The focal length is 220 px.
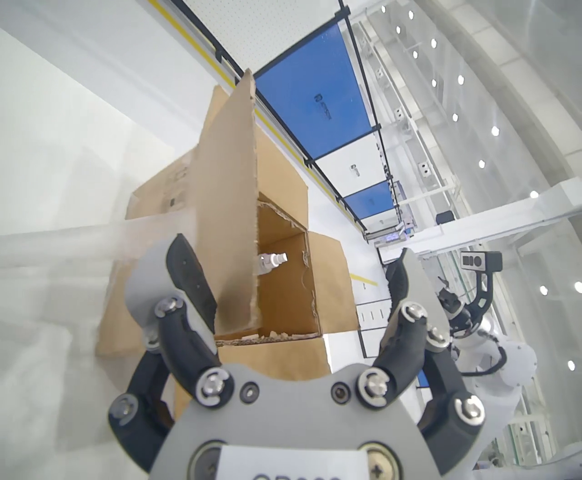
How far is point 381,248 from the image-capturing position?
5747 millimetres

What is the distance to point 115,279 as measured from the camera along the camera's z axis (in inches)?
10.89

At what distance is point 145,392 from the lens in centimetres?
7.2

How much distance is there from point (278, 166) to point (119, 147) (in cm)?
27.3

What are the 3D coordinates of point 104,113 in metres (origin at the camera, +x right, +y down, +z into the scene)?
(-0.310, -0.206, 0.330)

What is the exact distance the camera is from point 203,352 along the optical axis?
0.072 metres

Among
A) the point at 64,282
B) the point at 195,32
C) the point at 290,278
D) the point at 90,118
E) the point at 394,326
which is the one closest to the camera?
the point at 394,326

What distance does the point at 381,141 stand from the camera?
2.888 m

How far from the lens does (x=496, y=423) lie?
319mm

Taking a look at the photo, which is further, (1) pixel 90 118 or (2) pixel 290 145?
(2) pixel 290 145

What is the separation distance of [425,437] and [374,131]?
3.190 m

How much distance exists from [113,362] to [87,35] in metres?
1.510

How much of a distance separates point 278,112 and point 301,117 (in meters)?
0.273

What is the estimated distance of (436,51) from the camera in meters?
5.476

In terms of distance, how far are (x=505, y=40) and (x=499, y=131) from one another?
6.718 ft

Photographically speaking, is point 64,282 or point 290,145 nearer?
point 64,282

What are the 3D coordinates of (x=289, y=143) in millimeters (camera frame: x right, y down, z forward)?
(-72, -1229, 2736)

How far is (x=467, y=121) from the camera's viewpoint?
5.461m

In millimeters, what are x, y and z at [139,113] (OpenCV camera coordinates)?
(-801, -647, 1062)

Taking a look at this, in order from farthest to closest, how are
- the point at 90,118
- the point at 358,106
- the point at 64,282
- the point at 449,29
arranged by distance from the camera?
the point at 449,29 → the point at 358,106 → the point at 90,118 → the point at 64,282

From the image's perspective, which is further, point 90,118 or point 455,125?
point 455,125

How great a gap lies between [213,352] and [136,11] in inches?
81.48

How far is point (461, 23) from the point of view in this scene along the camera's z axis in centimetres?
458.5
